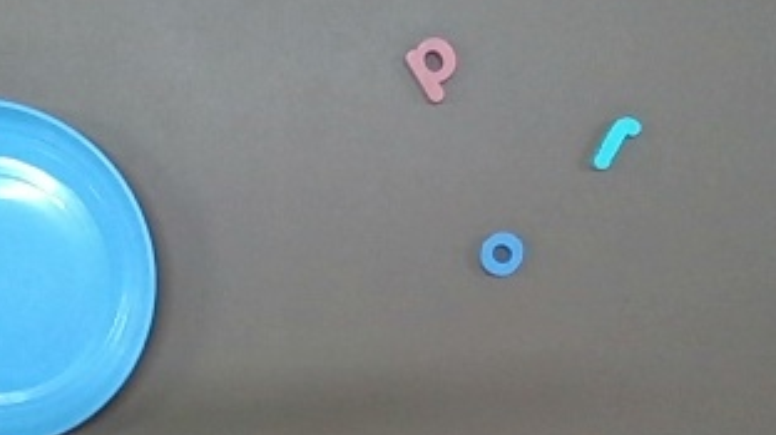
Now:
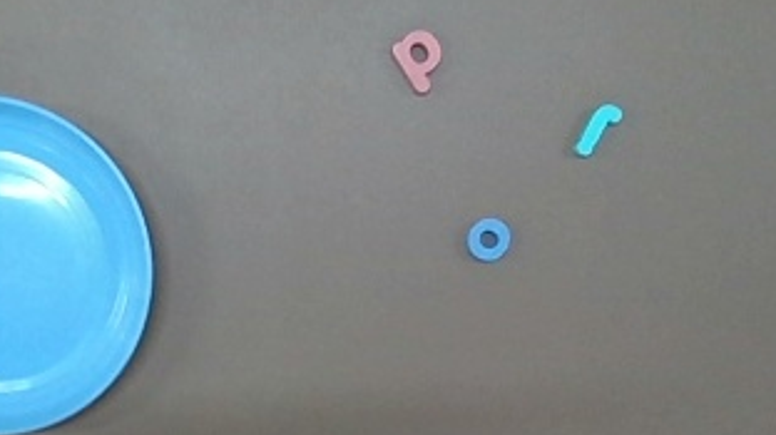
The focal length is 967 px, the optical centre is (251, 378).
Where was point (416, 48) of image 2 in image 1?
[431, 56]
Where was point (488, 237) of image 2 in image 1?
[501, 251]
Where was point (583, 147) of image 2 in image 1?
[600, 161]
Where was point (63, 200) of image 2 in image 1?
[64, 206]
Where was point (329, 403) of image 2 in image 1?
[335, 419]
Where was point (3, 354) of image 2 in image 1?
[1, 365]
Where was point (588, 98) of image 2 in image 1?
[606, 110]
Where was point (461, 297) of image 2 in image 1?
[472, 312]
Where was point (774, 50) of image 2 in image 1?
out of view
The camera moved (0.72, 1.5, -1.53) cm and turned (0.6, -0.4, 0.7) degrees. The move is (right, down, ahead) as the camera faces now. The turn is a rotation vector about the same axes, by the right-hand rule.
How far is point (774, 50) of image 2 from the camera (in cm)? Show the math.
In image 1: out of view, so can't triangulate
Depth by eye: about 55.5 cm
